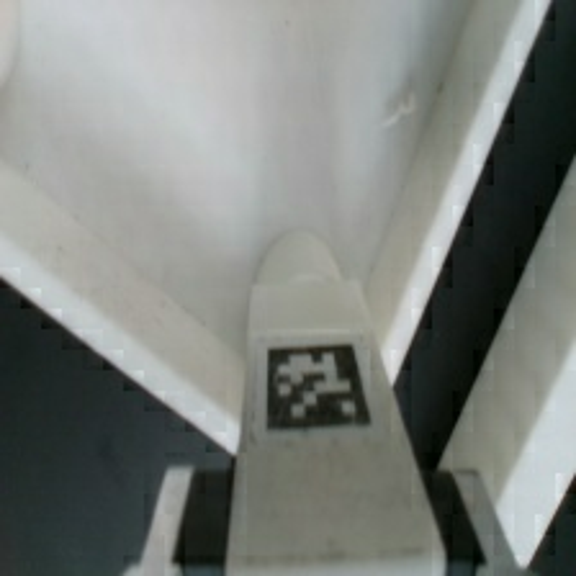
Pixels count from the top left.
point (451, 297) depth from viewpoint:
15 centimeters.
camera range to point (21, 258):
11 centimeters.
shallower of point (492, 250) and point (101, 101):
Point (101, 101).
3D distance between point (101, 101) and point (309, 81):
7 centimeters.
distance from camera to point (348, 137):
14 centimeters.
point (186, 129) range from camera:
13 centimeters.
point (309, 81) distance from viewpoint:
13 centimeters.
